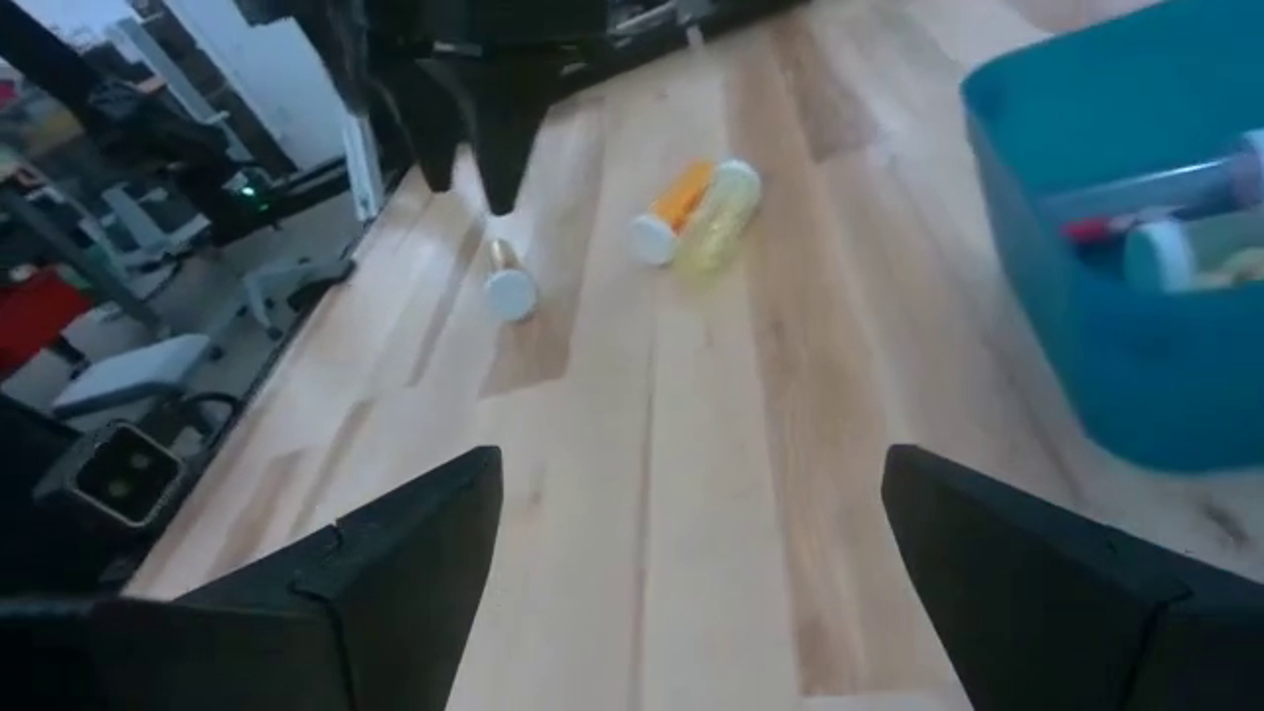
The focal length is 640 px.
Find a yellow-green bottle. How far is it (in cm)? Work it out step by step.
Pixel: (731, 200)
Edge pixels: (696, 208), (742, 231)
Span in pixels = √((742 − 696)² + (231 − 208)²) = 51 px
True span ≈ 2.5 cm
Distance from the camera = focal length × true span ÷ span in pixels = 640 × 2.5 ÷ 51 = 31.4 cm
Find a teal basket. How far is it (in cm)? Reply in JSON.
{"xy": [1126, 99], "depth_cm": 20.4}
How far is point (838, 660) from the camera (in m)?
0.16
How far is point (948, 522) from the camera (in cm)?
8.6
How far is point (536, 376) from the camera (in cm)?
30.1
